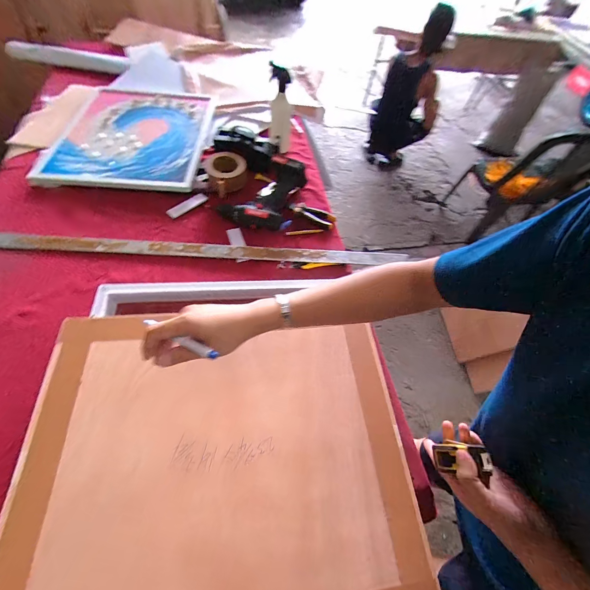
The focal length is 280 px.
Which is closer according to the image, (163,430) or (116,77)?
(163,430)

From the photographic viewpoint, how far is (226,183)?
759mm

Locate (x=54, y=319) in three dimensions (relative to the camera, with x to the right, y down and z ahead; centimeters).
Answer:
(-50.9, 5.2, 58.9)

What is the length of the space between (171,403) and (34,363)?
0.332 metres

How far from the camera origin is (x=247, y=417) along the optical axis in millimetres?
482

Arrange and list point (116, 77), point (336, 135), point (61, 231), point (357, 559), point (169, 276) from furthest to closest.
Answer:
point (336, 135) > point (116, 77) > point (61, 231) > point (169, 276) > point (357, 559)

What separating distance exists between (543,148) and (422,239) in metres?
0.718

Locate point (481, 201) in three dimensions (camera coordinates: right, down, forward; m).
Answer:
(1.412, -0.709, 2.097)

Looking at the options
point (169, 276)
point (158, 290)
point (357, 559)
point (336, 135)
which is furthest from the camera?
point (336, 135)

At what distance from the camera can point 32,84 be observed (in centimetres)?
111.5

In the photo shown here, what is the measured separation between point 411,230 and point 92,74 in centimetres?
185.8

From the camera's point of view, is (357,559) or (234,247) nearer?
(357,559)

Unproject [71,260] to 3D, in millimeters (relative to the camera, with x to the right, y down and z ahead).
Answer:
(-516, -80, 639)

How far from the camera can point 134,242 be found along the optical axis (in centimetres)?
66.4

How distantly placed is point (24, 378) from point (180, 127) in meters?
0.798

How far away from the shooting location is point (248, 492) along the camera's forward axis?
0.424 meters

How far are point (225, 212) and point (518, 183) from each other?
5.506 ft

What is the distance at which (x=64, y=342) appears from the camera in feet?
1.640

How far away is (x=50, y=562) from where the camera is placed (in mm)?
341

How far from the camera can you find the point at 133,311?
0.615 meters

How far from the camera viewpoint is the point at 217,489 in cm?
42.2

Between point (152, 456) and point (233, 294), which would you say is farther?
point (233, 294)

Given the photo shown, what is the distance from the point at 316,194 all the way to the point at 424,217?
146.4 centimetres
